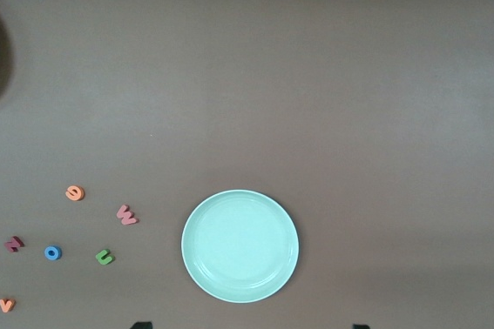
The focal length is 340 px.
Please work out how wide the blue plate is.
About 198 millimeters
depth from camera for the blue plate
About 590 millimeters
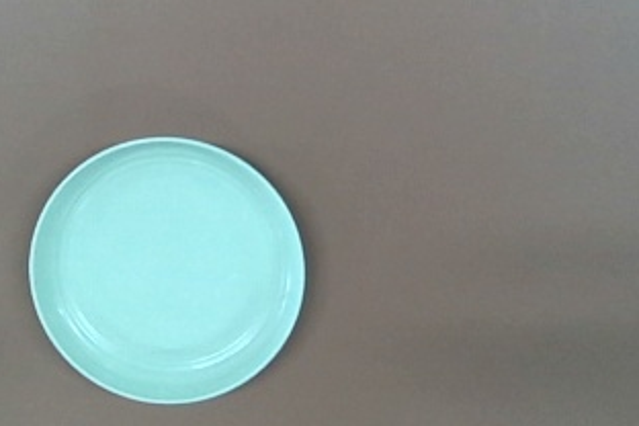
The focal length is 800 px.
depth from camera for the blue plate
About 591 millimeters
